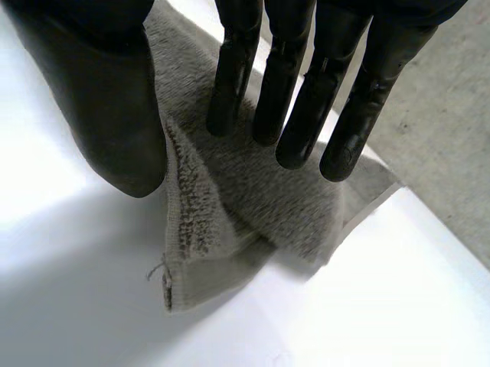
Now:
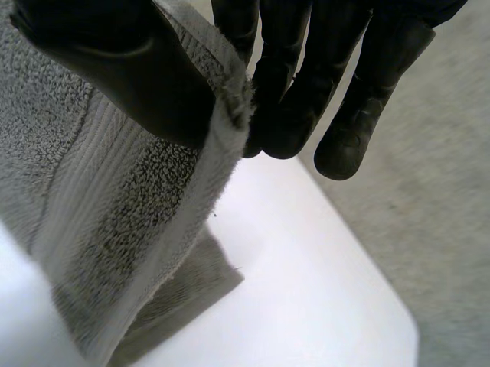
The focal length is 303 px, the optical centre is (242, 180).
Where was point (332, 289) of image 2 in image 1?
[461, 298]
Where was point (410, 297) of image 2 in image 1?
out of view
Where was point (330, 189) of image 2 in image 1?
[415, 181]
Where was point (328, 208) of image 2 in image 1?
[417, 202]
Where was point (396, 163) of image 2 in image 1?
out of view
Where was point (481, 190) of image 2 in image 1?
out of view
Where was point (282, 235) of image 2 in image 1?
[393, 235]
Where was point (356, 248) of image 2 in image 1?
[459, 247]
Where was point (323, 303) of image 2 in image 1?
[461, 316]
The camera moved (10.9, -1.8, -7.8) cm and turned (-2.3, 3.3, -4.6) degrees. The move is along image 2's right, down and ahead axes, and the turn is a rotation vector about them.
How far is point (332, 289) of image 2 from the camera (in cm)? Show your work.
In image 1: (461, 298)
Lens distortion: small
Without the rotation = (461, 298) rotated by (2.3, -3.3, 4.6) degrees = (423, 296)
Disparity in x = 423 − 332 = 91 px
Pixels from centre = 423 − 242 = 181 px
Depth = (focal length × move right − pixels from centre × move ahead) ÷ disparity = (303 × 10.9 − 181 × (-7.8)) ÷ 91 = (3302.7 − (-1411.8)) ÷ 91 = 4714.5 ÷ 91 = 51.8 cm
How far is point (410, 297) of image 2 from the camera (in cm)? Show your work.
In image 1: out of view, so can't triangulate
Depth by eye ≈ 64.3 cm
